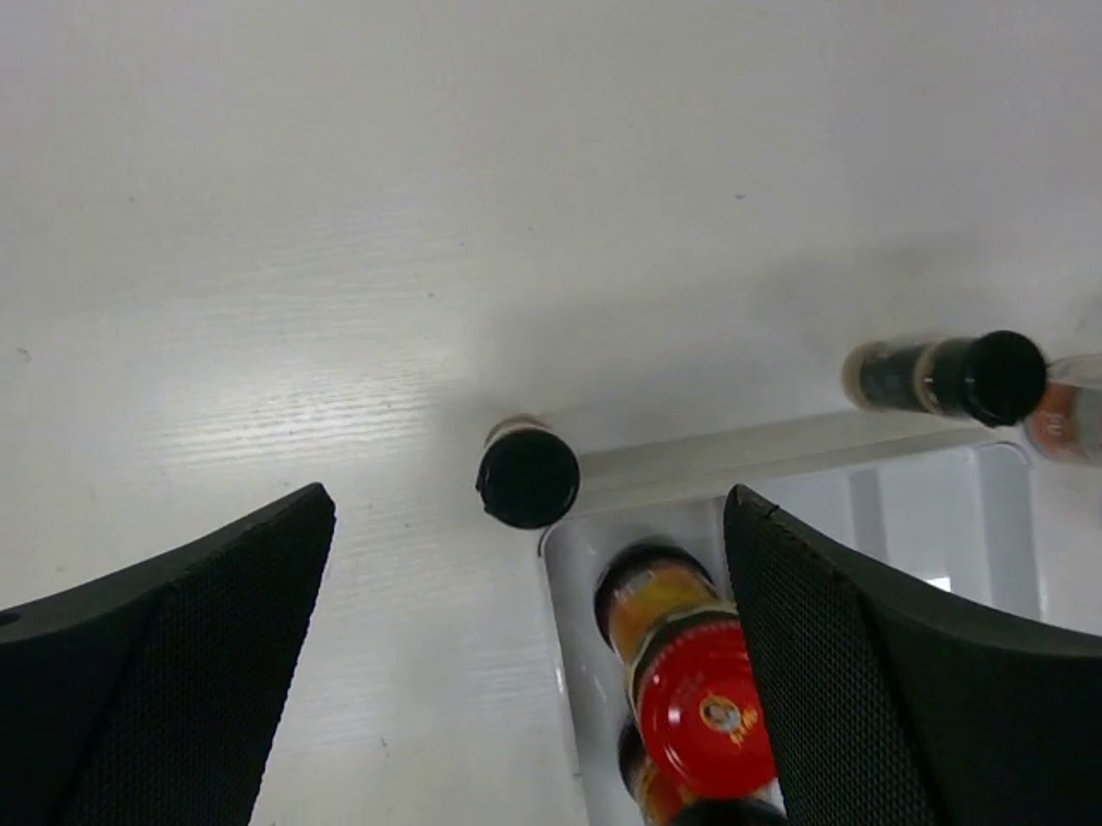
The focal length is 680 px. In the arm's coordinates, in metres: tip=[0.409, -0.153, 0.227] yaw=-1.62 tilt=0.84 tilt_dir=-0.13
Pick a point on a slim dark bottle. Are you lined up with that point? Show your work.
Slim dark bottle: pixel (989, 379)
Where the gripper would land if lowered vertically: (509, 448)
Error right in the picture ≈ 0.203 m
Error up in the picture ≈ 0.030 m
Picture right, in the arm's axes = (cos(yaw), sin(yaw)) = (cos(-1.62), sin(-1.62)) = (-0.049, -0.999)
Picture up, in the arm's axes = (-sin(yaw), cos(yaw)) = (0.999, -0.049)
Move = error right × picture right + error up × picture up = 0.203 × (-0.049, -0.999) + 0.030 × (0.999, -0.049) = (0.020, -0.204) m
New position = tip + move = (0.409, -0.153) + (0.020, -0.204) = (0.429, -0.357) m
Distance to move = √(0.020² + (-0.204)²) = 0.205 m
Lined up (within 0.02 m)? 0.205 ≥ 0.02, so no
